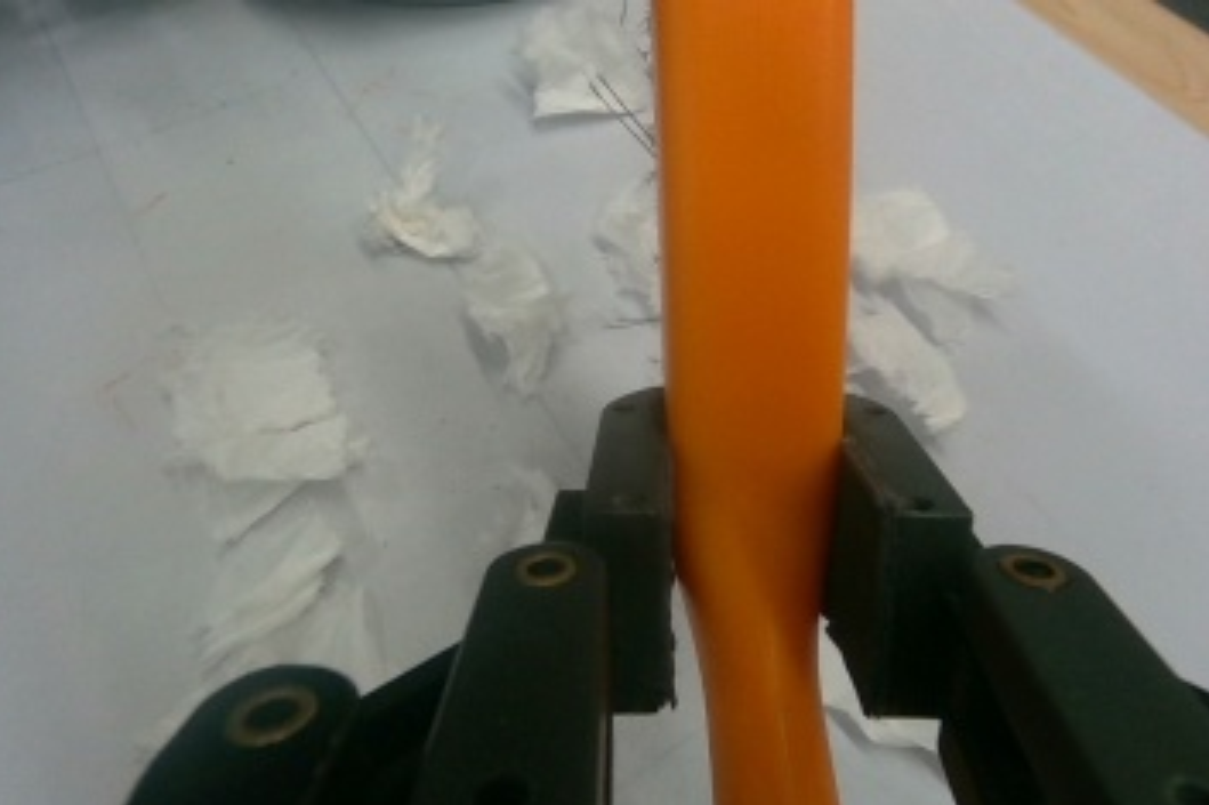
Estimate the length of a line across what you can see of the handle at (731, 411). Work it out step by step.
Physical size ≈ 2.1 cm
Edge pixels: (666, 411), (840, 411)
Size in pixels = 840 - 666 = 174 px
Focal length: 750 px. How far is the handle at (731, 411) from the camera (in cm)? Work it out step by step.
Depth = focal length × physical size / size in pixels = 750 × 2.1 / 174 = 9.1 cm
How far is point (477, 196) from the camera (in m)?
0.283
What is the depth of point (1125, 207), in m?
0.291
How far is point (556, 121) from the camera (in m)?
0.305
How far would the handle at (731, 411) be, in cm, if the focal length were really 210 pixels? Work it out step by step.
Depth = focal length × physical size / size in pixels = 210 × 2.1 / 174 = 2.5 cm
